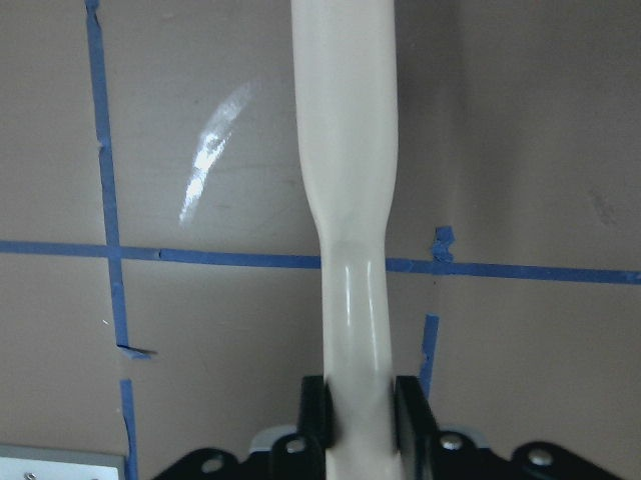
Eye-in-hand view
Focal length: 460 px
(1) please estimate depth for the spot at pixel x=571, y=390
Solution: About 35.6 centimetres.
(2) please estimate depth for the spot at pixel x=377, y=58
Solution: About 15.9 centimetres.
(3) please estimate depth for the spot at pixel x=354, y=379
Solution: About 15.0 centimetres.
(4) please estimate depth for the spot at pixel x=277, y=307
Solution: About 35.2 centimetres.
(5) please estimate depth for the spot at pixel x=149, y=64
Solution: About 30.8 centimetres.
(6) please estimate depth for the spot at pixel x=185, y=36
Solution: About 30.1 centimetres.
